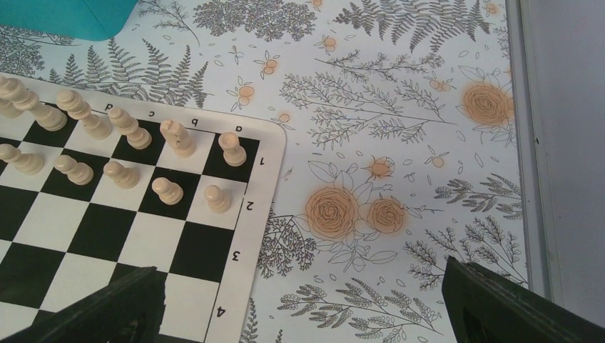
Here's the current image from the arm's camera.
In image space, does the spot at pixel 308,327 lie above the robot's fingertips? no
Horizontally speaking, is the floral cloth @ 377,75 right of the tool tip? yes
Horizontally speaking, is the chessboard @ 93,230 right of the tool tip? no
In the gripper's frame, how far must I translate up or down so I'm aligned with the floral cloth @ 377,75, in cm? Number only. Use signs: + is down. -3.3
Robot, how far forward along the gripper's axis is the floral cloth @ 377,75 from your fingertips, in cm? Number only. 22.1
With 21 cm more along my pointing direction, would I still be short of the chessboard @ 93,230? no
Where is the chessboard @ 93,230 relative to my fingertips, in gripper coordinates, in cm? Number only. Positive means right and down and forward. (-15.6, 5.9, 10.4)
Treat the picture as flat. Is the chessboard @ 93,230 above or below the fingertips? above
